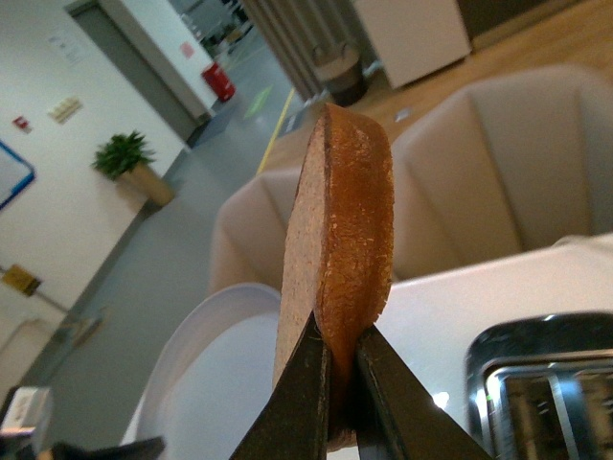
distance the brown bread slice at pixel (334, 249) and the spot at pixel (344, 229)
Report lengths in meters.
0.005 meters
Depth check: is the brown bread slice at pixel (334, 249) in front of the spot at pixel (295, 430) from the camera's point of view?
no
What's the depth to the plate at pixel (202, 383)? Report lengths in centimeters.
34.7 centimeters
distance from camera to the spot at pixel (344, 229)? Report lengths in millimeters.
84 millimeters
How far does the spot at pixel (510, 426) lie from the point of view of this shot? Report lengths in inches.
11.8 inches
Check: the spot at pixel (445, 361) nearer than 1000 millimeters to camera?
yes
